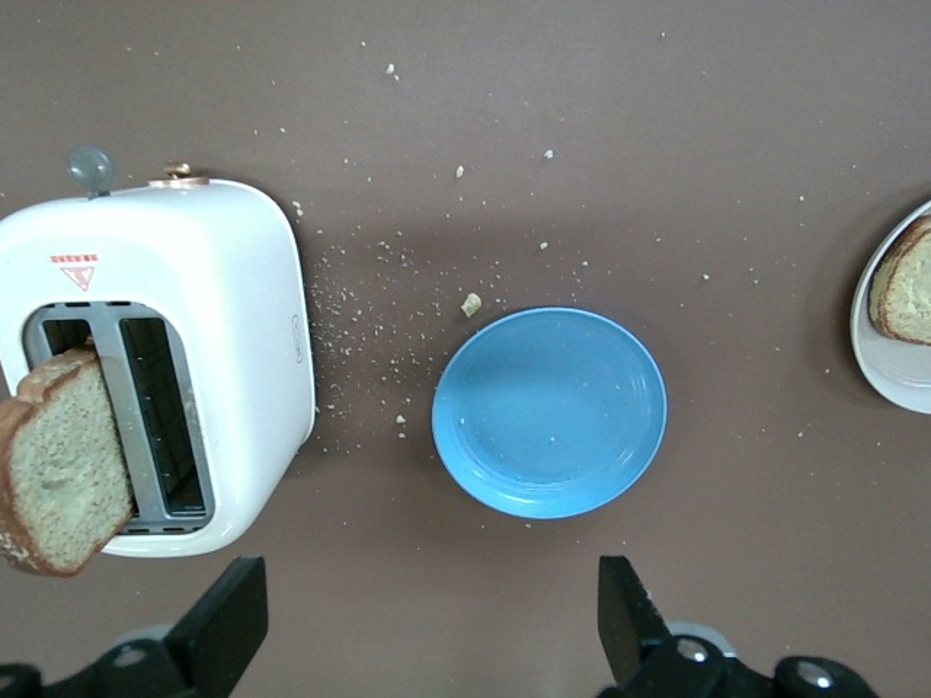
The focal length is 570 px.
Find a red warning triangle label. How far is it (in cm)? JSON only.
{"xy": [79, 275], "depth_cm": 29.0}
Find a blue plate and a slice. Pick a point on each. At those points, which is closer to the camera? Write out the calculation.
Blue plate: at (550, 400), depth: about 48.8 cm
Slice: at (66, 500), depth: about 29.5 cm
Compare the depths: 29.5 < 48.8
Closer to the camera: slice
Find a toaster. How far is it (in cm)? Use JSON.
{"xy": [169, 272], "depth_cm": 29.3}
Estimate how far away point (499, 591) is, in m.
0.569
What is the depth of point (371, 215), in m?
0.438
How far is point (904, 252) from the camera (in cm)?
42.2
